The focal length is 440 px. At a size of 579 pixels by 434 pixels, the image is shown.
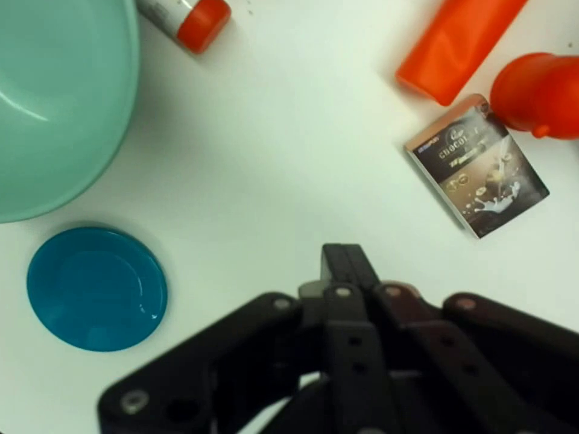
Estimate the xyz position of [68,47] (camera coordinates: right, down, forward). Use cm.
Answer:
(-13.4, -10.3, 25.9)

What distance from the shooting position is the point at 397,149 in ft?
0.95

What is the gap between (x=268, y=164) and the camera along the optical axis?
29.0cm

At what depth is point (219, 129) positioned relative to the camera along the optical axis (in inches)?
11.04

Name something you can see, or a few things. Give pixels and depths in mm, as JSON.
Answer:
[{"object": "chocolate box", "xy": [479, 166], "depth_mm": 275}, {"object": "small blue disc", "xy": [98, 289], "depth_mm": 315}]

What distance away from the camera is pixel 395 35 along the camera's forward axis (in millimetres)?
264

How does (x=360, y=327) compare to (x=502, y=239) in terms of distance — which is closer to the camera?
(x=360, y=327)

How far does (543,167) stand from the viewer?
295 mm

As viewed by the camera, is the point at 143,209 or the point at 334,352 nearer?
the point at 334,352

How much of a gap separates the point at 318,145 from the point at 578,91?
0.445ft

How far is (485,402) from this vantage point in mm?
80

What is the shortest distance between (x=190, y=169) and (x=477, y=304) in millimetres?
210

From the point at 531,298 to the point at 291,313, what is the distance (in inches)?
10.86

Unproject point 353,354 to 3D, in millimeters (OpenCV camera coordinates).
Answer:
(13, 29, 94)

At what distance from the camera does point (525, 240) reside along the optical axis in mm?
314

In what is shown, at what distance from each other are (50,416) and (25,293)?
0.12 meters

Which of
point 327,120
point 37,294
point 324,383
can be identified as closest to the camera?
point 324,383

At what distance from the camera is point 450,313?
0.403 ft
